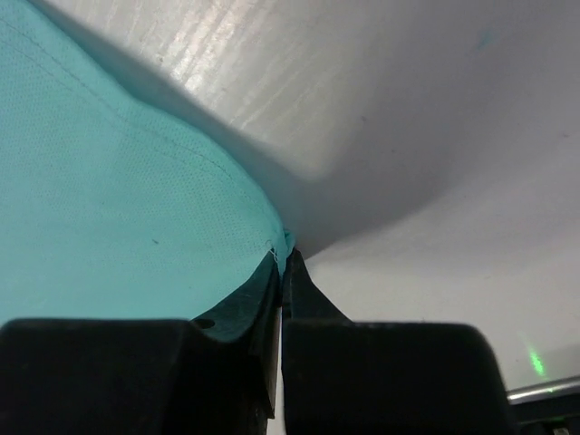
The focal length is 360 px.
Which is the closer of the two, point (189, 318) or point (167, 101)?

Point (167, 101).

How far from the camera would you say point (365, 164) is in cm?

11.8 cm.

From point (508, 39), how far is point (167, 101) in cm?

9.8 cm.

